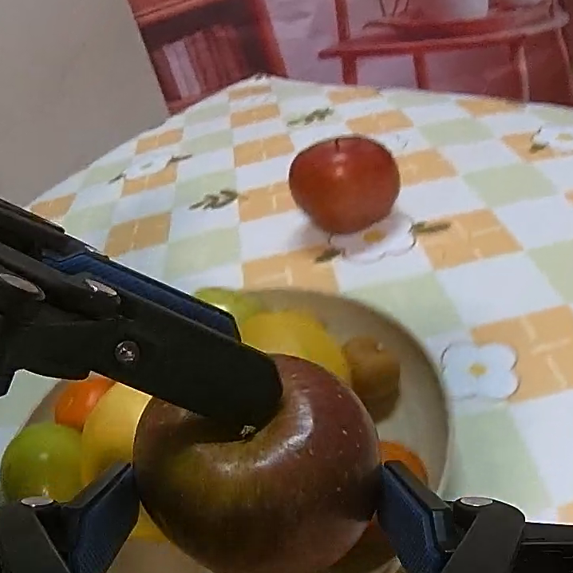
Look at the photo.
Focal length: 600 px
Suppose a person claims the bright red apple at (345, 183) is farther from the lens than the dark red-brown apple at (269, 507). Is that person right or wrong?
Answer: right
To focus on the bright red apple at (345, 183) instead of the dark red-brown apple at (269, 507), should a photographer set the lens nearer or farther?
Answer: farther
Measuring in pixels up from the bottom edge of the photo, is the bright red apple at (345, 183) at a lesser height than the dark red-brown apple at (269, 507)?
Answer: no
